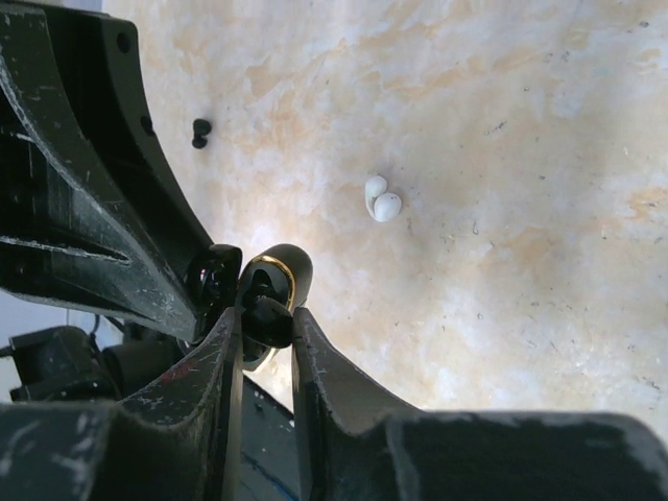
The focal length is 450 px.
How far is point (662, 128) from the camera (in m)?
0.180
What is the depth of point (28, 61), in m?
0.140
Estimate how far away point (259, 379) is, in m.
0.380
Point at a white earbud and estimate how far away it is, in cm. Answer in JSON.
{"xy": [382, 203], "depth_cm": 26.3}
